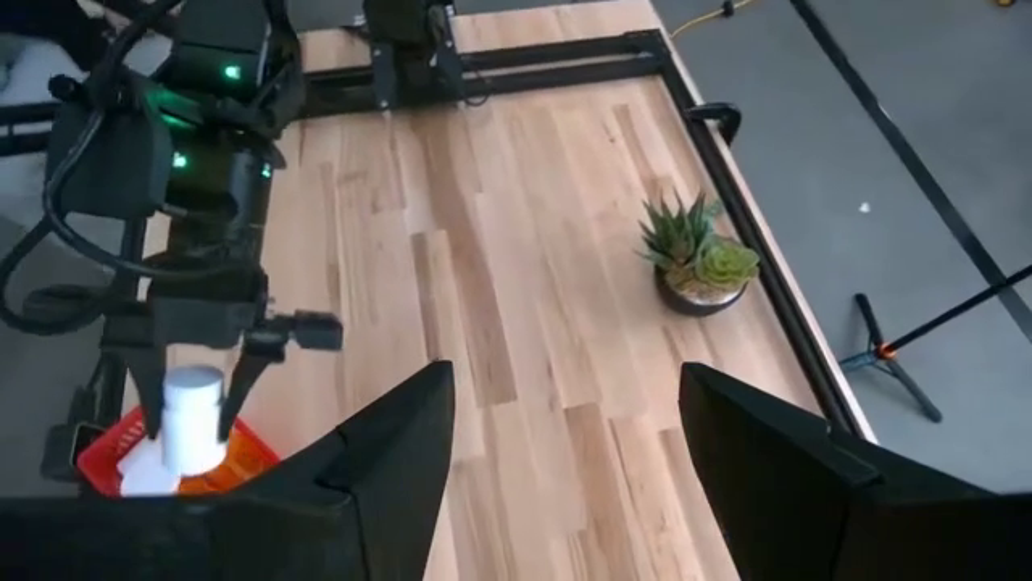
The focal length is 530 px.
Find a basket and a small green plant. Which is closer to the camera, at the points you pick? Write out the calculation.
Basket: at (252, 459), depth ≈ 49.1 cm
Small green plant: at (707, 265), depth ≈ 55.4 cm
Comparison: 49.1 < 55.4
Closer: basket
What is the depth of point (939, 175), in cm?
186.6
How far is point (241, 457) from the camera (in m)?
0.487
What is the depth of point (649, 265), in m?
0.642
